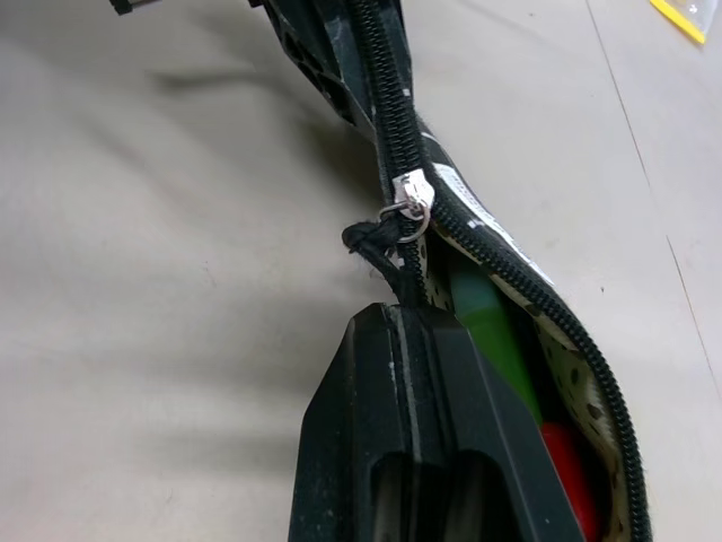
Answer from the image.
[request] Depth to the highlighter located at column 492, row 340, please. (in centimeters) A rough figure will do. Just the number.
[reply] 11
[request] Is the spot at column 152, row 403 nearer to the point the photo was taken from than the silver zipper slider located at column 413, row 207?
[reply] no
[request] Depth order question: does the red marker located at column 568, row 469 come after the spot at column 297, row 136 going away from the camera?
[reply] no
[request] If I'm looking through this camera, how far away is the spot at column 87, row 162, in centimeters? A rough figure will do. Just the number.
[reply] 17
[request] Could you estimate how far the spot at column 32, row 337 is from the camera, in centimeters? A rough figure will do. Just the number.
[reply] 14
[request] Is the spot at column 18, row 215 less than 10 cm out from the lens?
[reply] no
